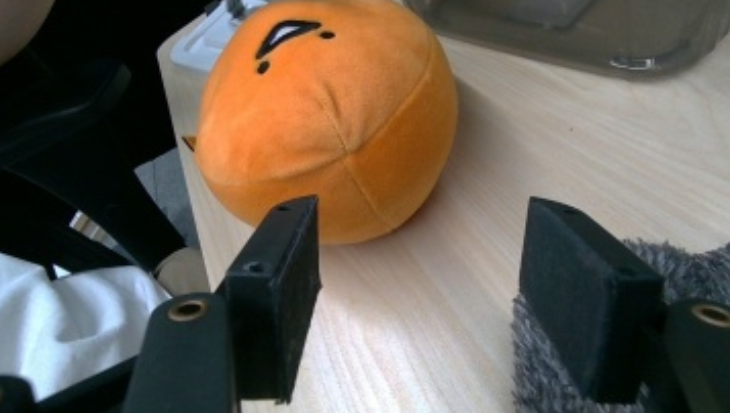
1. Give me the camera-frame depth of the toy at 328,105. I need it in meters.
about 0.155 meters
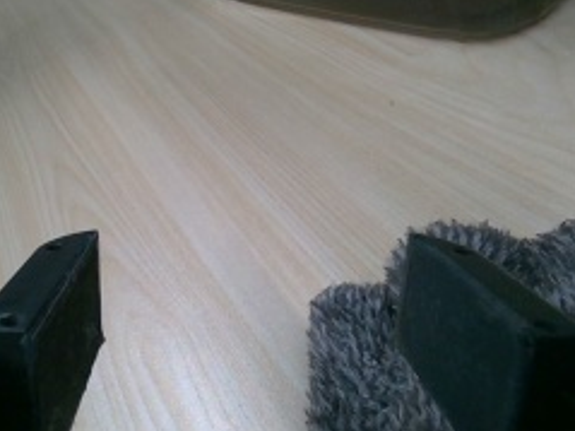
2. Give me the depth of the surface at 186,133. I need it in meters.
about 0.255 meters
